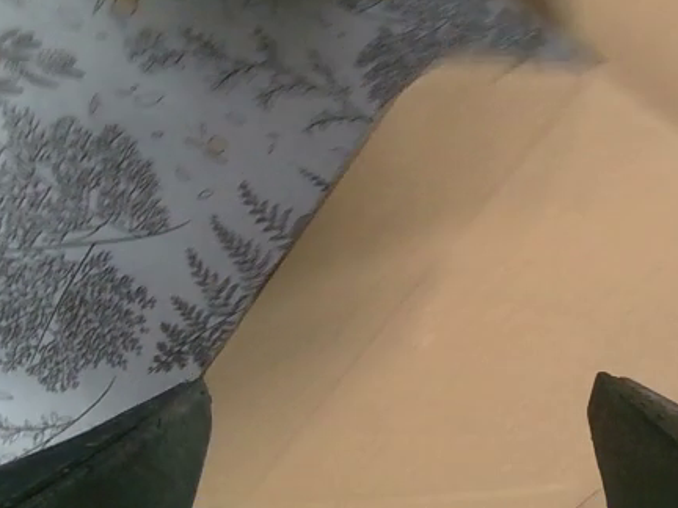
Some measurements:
### I'd like the distance from the camera to point x=314, y=68.
316 mm

### Point x=363, y=76 — depth?
328 mm

### Measure the straight-line distance from point x=363, y=76 to point x=240, y=24.
61 mm

### Point x=192, y=72 from point x=287, y=239, distance?
81 mm

### Say the depth of point x=240, y=24.
300 mm

